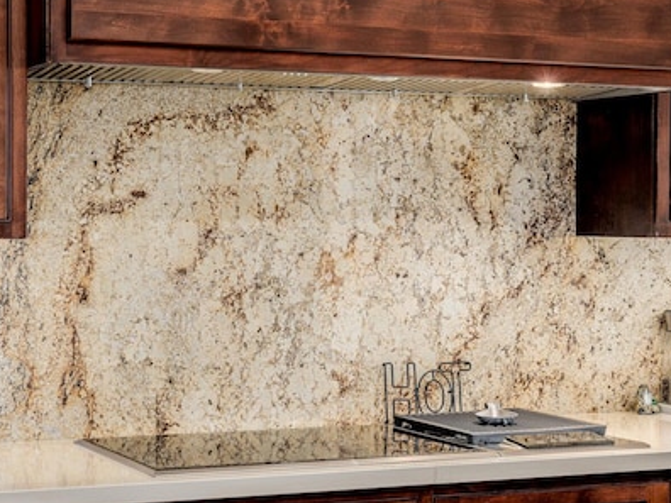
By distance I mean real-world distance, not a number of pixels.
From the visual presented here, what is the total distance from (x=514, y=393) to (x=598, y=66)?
919 millimetres

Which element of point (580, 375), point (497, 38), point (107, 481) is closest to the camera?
point (107, 481)

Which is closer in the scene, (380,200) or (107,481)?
(107,481)

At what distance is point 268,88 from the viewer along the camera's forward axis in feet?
11.1

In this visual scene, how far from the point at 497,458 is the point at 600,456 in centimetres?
24

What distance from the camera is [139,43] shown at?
2832 mm

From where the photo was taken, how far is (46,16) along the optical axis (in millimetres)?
2751

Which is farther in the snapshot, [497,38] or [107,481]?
[497,38]

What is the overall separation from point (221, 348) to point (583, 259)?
41.2 inches

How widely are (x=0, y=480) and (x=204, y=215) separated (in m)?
0.93

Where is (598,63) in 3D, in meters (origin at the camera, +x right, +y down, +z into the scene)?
(0.60, -0.43, 3.23)

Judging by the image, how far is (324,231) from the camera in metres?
3.46

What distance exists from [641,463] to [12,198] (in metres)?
1.46

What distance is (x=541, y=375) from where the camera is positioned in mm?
3713

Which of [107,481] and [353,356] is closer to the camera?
[107,481]

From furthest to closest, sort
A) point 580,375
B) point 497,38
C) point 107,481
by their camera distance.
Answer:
point 580,375, point 497,38, point 107,481

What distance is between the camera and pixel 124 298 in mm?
3250

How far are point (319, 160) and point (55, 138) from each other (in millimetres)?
658

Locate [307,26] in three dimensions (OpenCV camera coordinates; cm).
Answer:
(-6, -48, 295)

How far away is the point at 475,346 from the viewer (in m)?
3.63

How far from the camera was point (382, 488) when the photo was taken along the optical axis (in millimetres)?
2839

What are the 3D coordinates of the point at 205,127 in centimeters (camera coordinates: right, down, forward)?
(-31, -29, 333)

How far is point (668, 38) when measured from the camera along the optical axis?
3.30 metres
